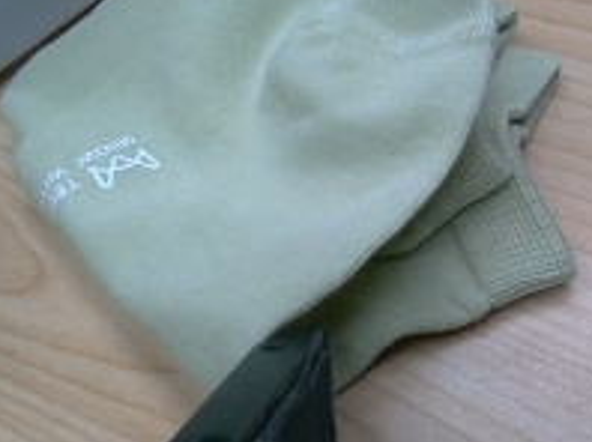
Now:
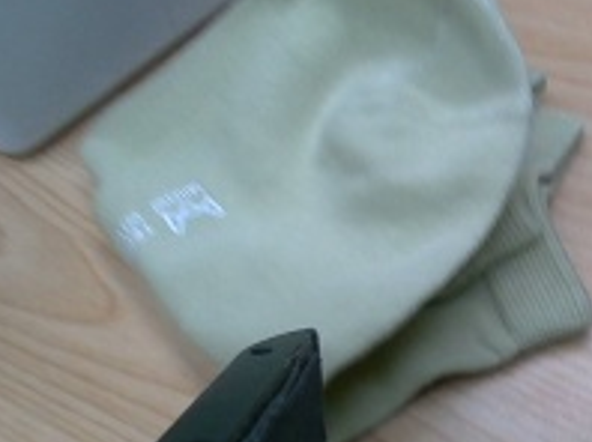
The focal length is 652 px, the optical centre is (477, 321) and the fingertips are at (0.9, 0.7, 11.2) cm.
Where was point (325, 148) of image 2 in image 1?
[269, 88]
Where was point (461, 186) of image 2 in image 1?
[419, 120]
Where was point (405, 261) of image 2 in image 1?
[356, 206]
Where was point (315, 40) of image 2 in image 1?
out of view
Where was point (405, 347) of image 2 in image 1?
[361, 305]
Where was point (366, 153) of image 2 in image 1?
[313, 90]
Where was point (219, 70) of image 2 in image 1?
[152, 9]
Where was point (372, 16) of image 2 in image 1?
out of view
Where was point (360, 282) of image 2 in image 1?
[306, 232]
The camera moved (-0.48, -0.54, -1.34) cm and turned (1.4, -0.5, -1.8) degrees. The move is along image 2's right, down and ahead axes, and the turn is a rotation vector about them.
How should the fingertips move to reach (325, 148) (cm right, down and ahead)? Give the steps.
Same point in image 1: (269, 88)
Lens distortion: small
With the camera's turn undone = (269, 88) rotated by (-1.4, 0.5, 1.8) degrees = (284, 100)
Disparity in y = 100 − 148 = -48 px
Pixels from centre = 100 − 321 = -221 px
Depth = (focal length × move down − pixels from centre × move ahead) ÷ disparity = (652 × (-0.54) − (-221) × (-1.34)) ÷ (-48) = (-352.08 − 296.14) ÷ (-48) = -648.22 ÷ (-48) = 13.5 cm
Right of the camera = (x − centre x) × depth ÷ focal length = (325 − 477) × 13.5 ÷ 652 = -3.1 cm
Down from the camera = (y − centre y) × depth ÷ focal length = (148 − 321) × 13.5 ÷ 652 = -3.6 cm
Offset = (right, down, depth) − fingertips = (-3.1, -3.6, 13.5) − (0.9, 0.7, 11.2) = (-4.0, -4.3, 2.3) cm
Between the fingers? no
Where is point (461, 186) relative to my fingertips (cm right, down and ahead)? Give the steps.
Same point in image 1: (419, 120)
Lens distortion: small
With the camera's turn undone = (419, 120) rotated by (-1.4, 0.5, 1.8) degrees = (431, 136)
Disparity in y = 136 − 186 = -50 px
Pixels from centre = 136 − 321 = -185 px
Depth = (focal length × move down − pixels from centre × move ahead) ÷ disparity = (652 × (-0.54) − (-185) × (-1.34)) ÷ (-50) = (-352.08 − 247.9) ÷ (-50) = -599.98 ÷ (-50) = 12.0 cm
Right of the camera = (x − centre x) × depth ÷ focal length = (461 − 477) × 12.0 ÷ 652 = -0.3 cm
Down from the camera = (y − centre y) × depth ÷ focal length = (186 − 321) × 12.0 ÷ 652 = -2.5 cm
Offset = (right, down, depth) − fingertips = (-0.3, -2.5, 12.0) − (0.9, 0.7, 11.2) = (-1.2, -3.2, 0.8) cm
Between the fingers? no
